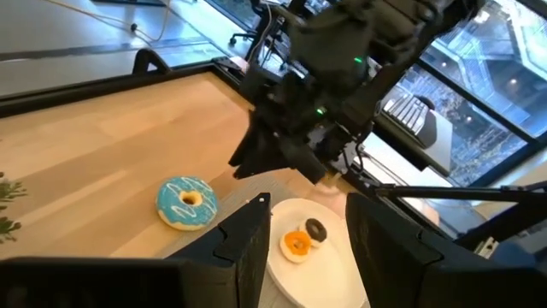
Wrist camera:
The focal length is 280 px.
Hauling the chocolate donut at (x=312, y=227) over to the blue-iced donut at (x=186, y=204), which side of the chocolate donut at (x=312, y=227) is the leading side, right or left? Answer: Left
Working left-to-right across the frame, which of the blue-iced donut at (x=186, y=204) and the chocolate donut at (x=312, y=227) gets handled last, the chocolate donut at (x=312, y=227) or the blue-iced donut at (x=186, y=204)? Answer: The chocolate donut
